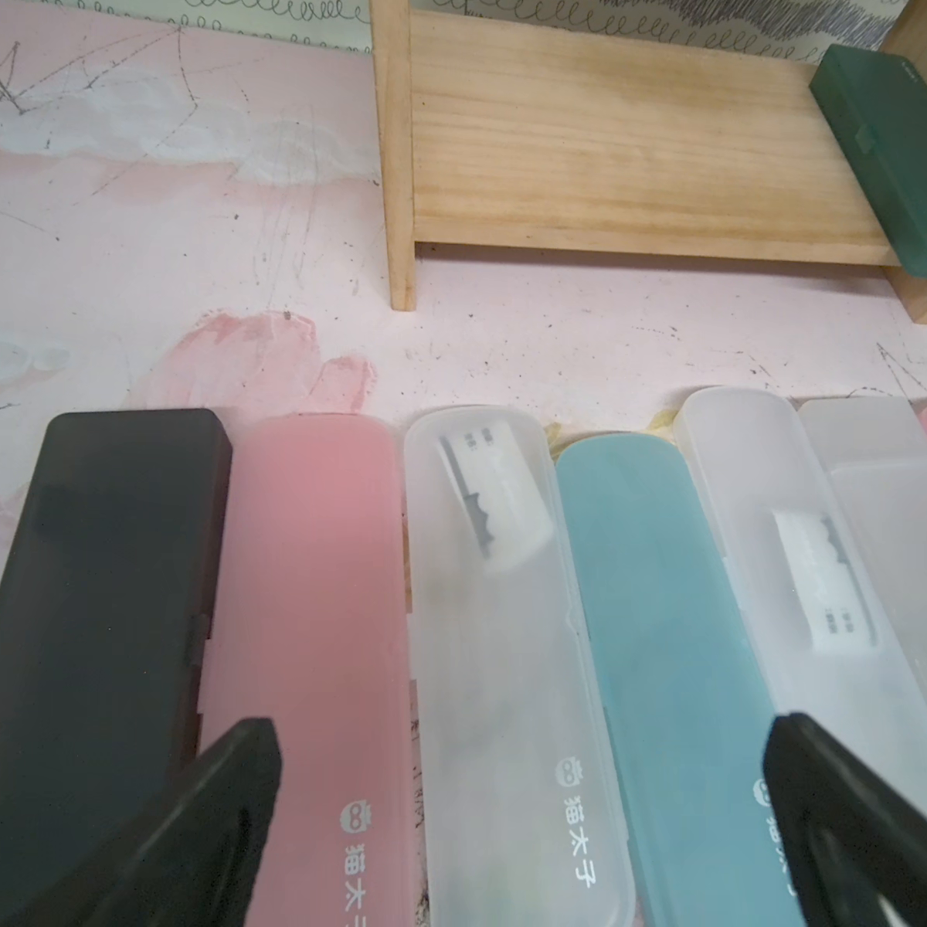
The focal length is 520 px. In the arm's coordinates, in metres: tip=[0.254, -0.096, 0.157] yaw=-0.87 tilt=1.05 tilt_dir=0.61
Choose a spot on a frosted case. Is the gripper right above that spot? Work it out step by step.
Frosted case: pixel (524, 822)
Going straight down, the gripper lands at: (475, 778)
Offset right in the picture ≈ 0.019 m
Offset up in the picture ≈ -0.013 m
Picture right, in the arm's axes = (cos(yaw), sin(yaw)) = (cos(-0.87), sin(-0.87)) = (0.645, -0.764)
Picture up, in the arm's axes = (-sin(yaw), cos(yaw)) = (0.764, 0.645)
Move = offset right · picture right + offset up · picture up = 0.019 · (0.645, -0.764) + (-0.013) · (0.764, 0.645) = (0.002, -0.023) m
Target = tip + move = (0.254, -0.096) + (0.002, -0.023) = (0.256, -0.119) m
Length of the move = √(0.002² + (-0.023)²) = 0.023 m
Lined up (within 0.02 m)? 0.023 ≥ 0.02, so no
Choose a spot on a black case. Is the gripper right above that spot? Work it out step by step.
Black case: pixel (76, 731)
Going straight down, the gripper lands at: (475, 778)
Offset right in the picture ≈ -0.140 m
Offset up in the picture ≈ 0.012 m
Picture right, in the arm's axes = (cos(yaw), sin(yaw)) = (cos(-0.87), sin(-0.87)) = (0.645, -0.764)
Picture up, in the arm's axes = (-sin(yaw), cos(yaw)) = (0.764, 0.645)
Move = offset right · picture right + offset up · picture up = -0.140 · (0.645, -0.764) + 0.012 · (0.764, 0.645) = (-0.081, 0.115) m
Target = tip + move = (0.254, -0.096) + (-0.081, 0.115) = (0.173, 0.019) m
Length of the move = √((-0.081)² + 0.115²) = 0.141 m
Lined up (within 0.02 m)? 0.141 ≥ 0.02, so no
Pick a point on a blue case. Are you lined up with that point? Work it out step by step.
Blue case: pixel (684, 693)
Going straight down, the gripper lands at: (475, 778)
Offset right in the picture ≈ 0.091 m
Offset up in the picture ≈ 0.030 m
Picture right, in the arm's axes = (cos(yaw), sin(yaw)) = (cos(-0.87), sin(-0.87)) = (0.645, -0.764)
Picture up, in the arm's axes = (-sin(yaw), cos(yaw)) = (0.764, 0.645)
Move = offset right · picture right + offset up · picture up = 0.091 · (0.645, -0.764) + 0.030 · (0.764, 0.645) = (0.082, -0.050) m
Target = tip + move = (0.254, -0.096) + (0.082, -0.050) = (0.336, -0.146) m
Length of the move = √(0.082² + (-0.050)²) = 0.096 m
Lined up (within 0.02 m)? 0.096 ≥ 0.02, so no
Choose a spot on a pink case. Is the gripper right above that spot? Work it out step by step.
Pink case: pixel (308, 645)
Going straight down, the gripper lands at: (475, 778)
Offset right in the picture ≈ -0.070 m
Offset up in the picture ≈ 0.043 m
Picture right, in the arm's axes = (cos(yaw), sin(yaw)) = (cos(-0.87), sin(-0.87)) = (0.645, -0.764)
Picture up, in the arm's axes = (-sin(yaw), cos(yaw)) = (0.764, 0.645)
Move = offset right · picture right + offset up · picture up = -0.070 · (0.645, -0.764) + 0.043 · (0.764, 0.645) = (-0.012, 0.081) m
Target = tip + move = (0.254, -0.096) + (-0.012, 0.081) = (0.242, -0.015) m
Length of the move = √((-0.012)² + 0.081²) = 0.082 m
Lined up (within 0.02 m)? 0.082 ≥ 0.02, so no
